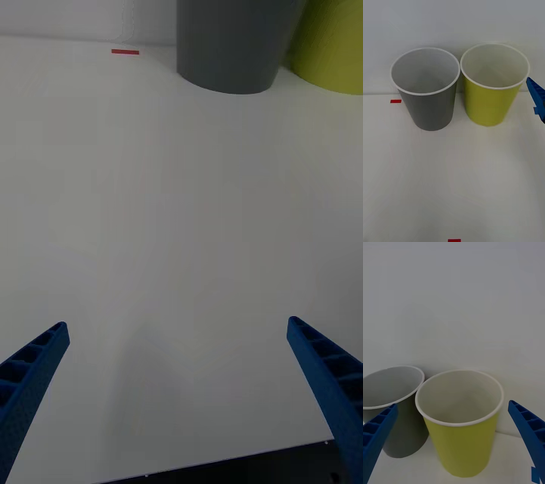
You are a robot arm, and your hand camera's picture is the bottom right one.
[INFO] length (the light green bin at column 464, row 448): 27 centimetres
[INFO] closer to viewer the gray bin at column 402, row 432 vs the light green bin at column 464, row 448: the light green bin
